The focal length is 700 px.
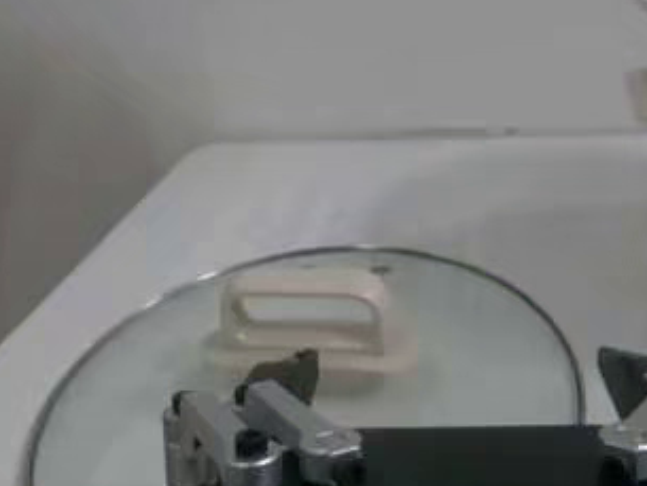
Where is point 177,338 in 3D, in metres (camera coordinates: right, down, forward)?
(-0.089, 0.058, 0.453)

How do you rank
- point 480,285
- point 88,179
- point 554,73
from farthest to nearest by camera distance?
point 88,179
point 554,73
point 480,285

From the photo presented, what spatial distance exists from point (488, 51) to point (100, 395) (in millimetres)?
462

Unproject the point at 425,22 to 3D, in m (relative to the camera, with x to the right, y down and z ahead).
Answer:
(0.099, -0.213, 0.659)

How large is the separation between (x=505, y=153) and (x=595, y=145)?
90 mm

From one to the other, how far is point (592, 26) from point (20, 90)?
0.596 meters

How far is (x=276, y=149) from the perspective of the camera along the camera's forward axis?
2.385 ft

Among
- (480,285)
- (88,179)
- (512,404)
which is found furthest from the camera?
(88,179)

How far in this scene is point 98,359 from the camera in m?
0.444

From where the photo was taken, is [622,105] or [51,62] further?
[51,62]

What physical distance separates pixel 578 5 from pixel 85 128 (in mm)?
530

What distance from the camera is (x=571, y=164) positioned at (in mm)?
618

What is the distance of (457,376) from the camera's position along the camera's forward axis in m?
0.381

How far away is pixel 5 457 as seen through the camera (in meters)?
0.382

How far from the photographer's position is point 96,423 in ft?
1.292

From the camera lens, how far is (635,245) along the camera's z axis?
484 millimetres

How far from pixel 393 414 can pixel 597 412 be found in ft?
0.341

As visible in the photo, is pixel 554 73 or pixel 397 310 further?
pixel 554 73

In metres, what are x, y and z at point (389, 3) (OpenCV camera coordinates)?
(0.063, -0.230, 0.657)

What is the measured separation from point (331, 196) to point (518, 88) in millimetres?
224

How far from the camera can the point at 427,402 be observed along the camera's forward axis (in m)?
0.368

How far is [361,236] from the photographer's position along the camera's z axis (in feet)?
1.790

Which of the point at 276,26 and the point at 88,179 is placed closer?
the point at 276,26
